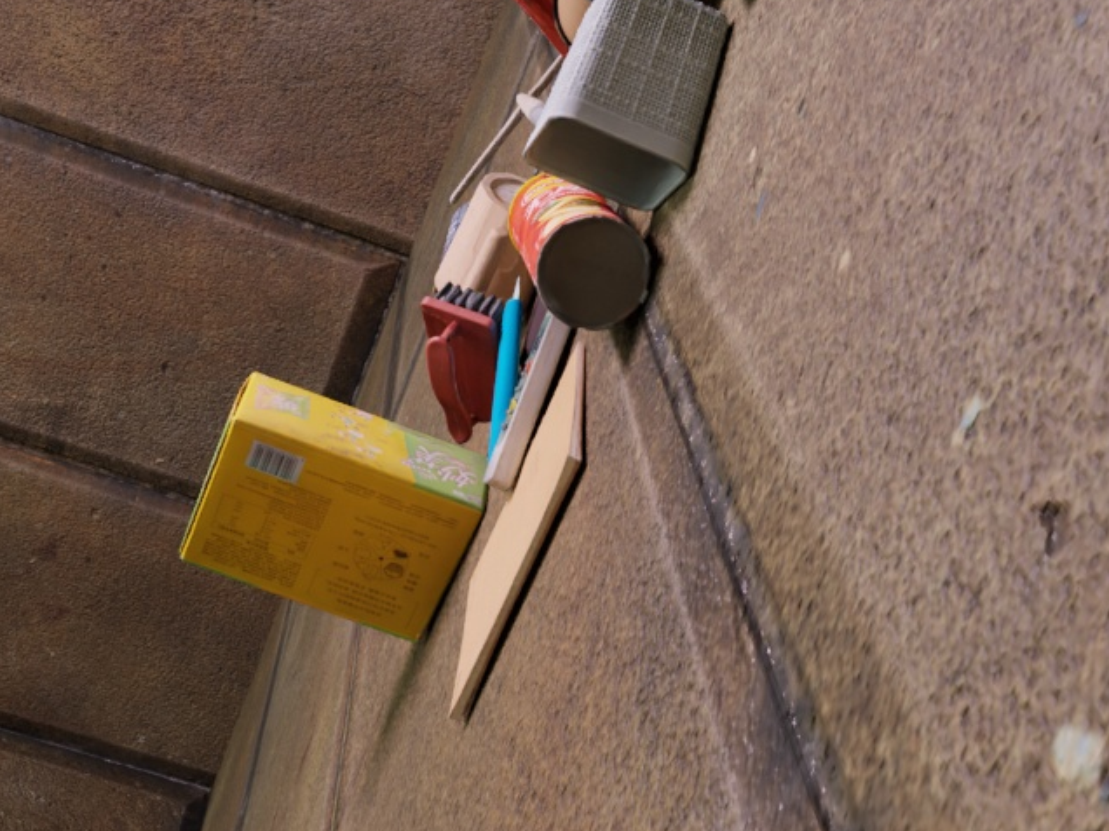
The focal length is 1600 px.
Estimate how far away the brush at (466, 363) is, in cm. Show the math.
Edge pixels: (476, 290), (458, 444)
Physical span across the line of sight: about 12.4 cm
Apparent span = sqrt((476 - 458)^2 + (444 - 290)^2) = 155 px
Depth = focal length * physical span / apparent span = 1600 * 12.4 / 155 = 128.0 cm
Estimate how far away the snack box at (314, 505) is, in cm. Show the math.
Edge pixels: (210, 462), (462, 556)
Physical span across the line of sight: about 21.5 cm
Apparent span = sqrt((462 - 210)^2 + (556 - 462)^2) = 269 px
Depth = focal length * physical span / apparent span = 1600 * 21.5 / 269 = 127.9 cm
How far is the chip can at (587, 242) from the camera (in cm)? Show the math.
Edge pixels: (573, 183), (573, 328)
Physical span across the line of sight: about 9.3 cm
Apparent span = 328 - 183 = 145 px
Depth = focal length * physical span / apparent span = 1600 * 9.3 / 145 = 102.6 cm
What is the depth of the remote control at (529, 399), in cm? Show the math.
Edge pixels: (560, 320), (493, 489)
Physical span across the line of sight: about 12.9 cm
Apparent span = sqrt((560 - 493)^2 + (489 - 320)^2) = 182 px
Depth = focal length * physical span / apparent span = 1600 * 12.9 / 182 = 113.4 cm
